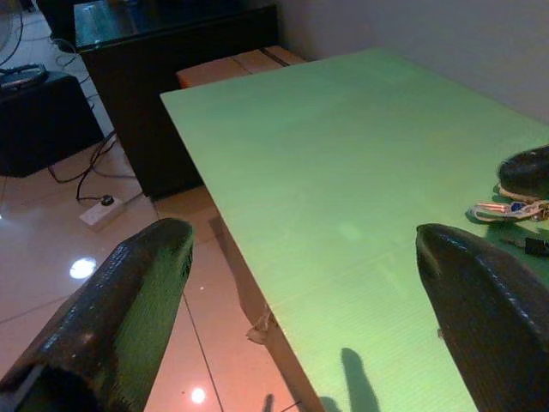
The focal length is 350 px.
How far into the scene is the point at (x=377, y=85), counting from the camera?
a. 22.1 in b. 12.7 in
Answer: a
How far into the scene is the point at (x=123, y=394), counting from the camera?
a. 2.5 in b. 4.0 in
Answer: a
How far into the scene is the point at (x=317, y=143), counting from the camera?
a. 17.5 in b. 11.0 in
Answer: a
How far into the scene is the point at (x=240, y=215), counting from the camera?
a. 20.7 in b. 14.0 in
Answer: b
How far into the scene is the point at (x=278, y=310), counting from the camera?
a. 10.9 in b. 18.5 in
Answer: a
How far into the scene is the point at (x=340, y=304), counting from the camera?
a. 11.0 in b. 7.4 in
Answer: a
